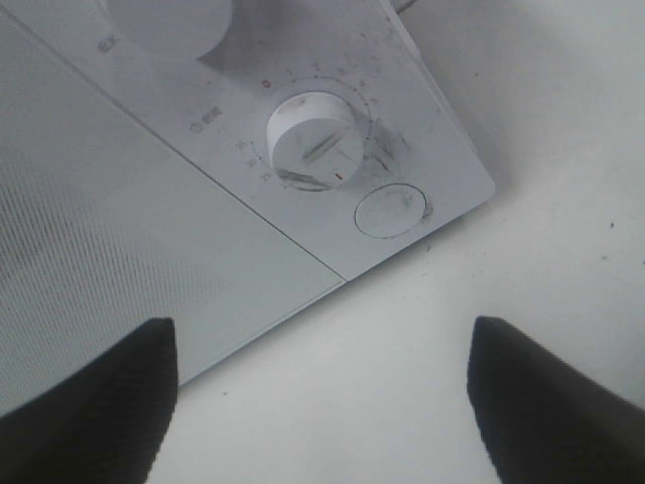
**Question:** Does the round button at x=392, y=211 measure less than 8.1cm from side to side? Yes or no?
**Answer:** yes

